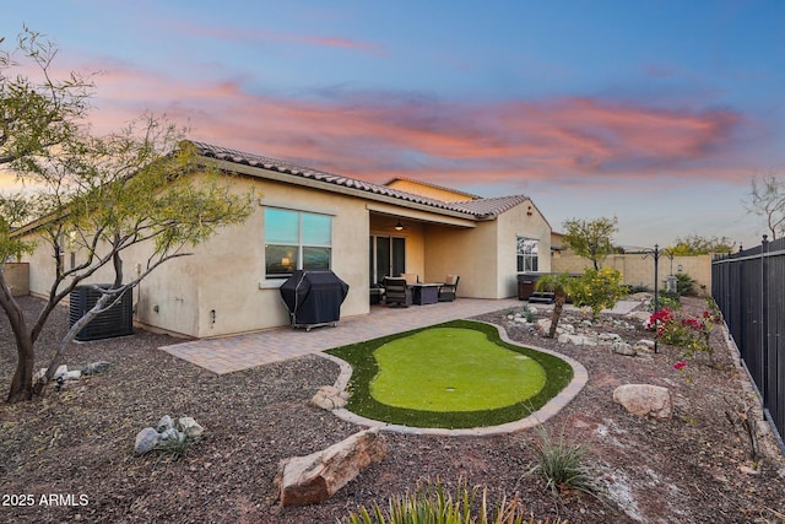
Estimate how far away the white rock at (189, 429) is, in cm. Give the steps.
Endpoints: (179, 417), (200, 437)
Actual size ≈ 26.1 cm
Apparent size = sqrt((200 - 179)^2 + (437 - 417)^2) = 29 px
Focal length ≈ 370 px
Depth = focal length * actual size / apparent size = 370 * 26.1 / 29 = 333.0 cm
